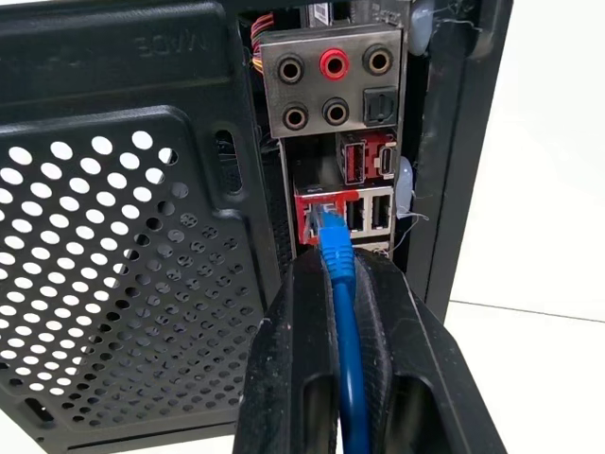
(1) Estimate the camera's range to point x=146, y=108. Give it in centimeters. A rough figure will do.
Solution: 9 centimeters
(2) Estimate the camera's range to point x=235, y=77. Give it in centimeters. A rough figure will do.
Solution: 9 centimeters
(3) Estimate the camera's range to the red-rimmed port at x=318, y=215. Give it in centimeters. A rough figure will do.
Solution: 11 centimeters
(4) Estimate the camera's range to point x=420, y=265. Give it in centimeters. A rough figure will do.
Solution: 13 centimeters
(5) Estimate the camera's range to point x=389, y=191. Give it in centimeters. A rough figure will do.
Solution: 11 centimeters
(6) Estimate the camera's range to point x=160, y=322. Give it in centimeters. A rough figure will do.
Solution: 14 centimeters
